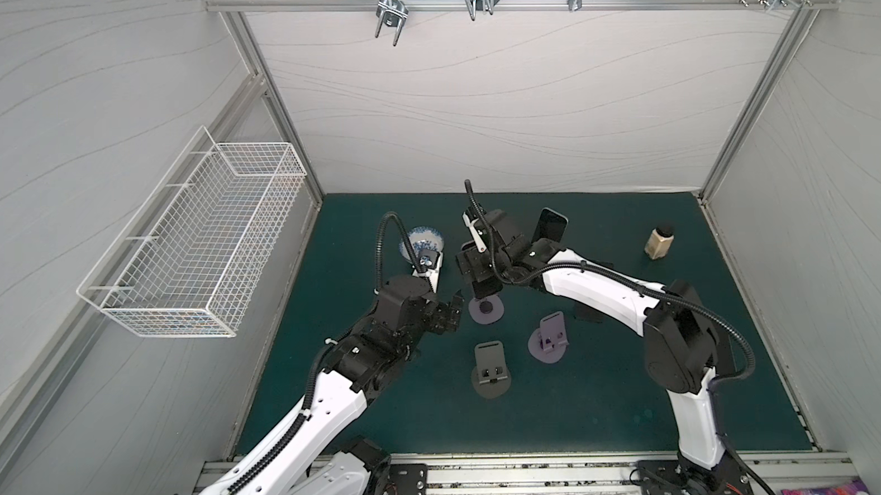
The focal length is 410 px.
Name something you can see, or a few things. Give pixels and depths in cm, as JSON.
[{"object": "metal hook ring", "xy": [574, 0], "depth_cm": 79.7}, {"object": "white wire basket", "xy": [190, 261], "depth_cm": 69.4}]
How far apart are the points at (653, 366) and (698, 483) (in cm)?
28.0
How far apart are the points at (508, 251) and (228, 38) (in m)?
0.76
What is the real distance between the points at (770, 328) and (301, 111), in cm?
129.8
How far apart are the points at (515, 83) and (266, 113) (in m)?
0.62
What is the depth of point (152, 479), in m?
0.66
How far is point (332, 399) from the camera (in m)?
0.49
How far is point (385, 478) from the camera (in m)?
0.68
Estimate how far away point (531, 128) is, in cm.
108.9
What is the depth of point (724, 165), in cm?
116.9
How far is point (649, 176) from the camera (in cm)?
121.7
